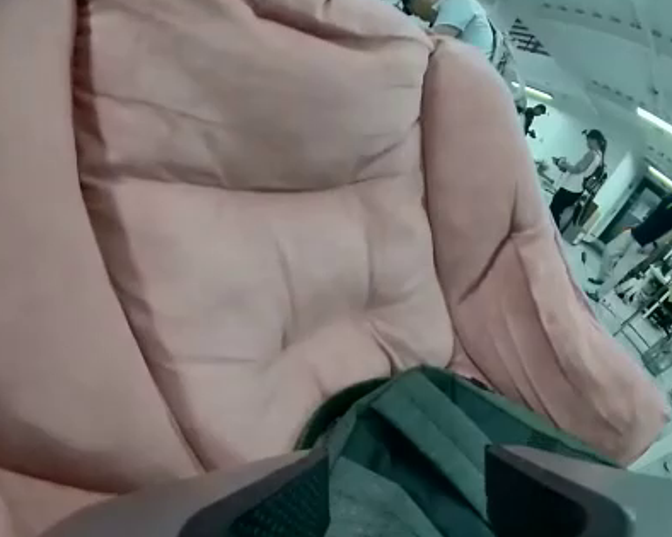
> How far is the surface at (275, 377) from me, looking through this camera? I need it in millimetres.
Estimated at 221mm.
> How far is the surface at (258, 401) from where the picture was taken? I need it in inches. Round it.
Depth: 8in.
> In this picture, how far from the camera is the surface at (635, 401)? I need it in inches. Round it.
6in, roughly.
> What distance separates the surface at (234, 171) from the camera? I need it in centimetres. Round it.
About 20cm from the camera.
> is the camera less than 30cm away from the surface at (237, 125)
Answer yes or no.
yes
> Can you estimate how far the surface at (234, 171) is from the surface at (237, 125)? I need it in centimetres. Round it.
3cm or so.
